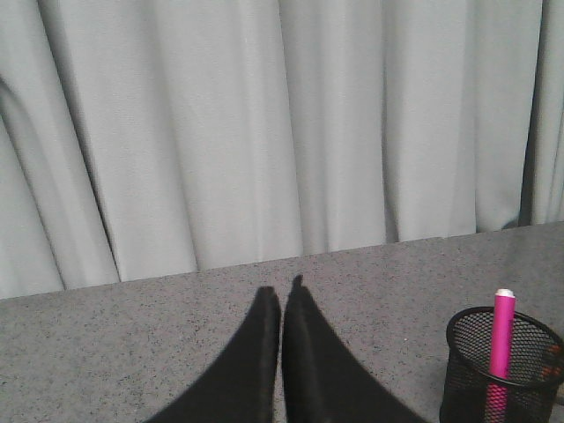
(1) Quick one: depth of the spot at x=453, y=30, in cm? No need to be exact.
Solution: 56 centimeters
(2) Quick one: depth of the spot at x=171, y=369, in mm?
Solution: 459 millimeters
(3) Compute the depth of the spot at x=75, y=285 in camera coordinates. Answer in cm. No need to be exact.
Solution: 60 centimeters
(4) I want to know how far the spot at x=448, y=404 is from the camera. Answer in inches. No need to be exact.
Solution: 14 inches
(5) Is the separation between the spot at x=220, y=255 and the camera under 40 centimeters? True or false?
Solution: False
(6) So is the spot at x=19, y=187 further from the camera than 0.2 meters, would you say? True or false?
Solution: True
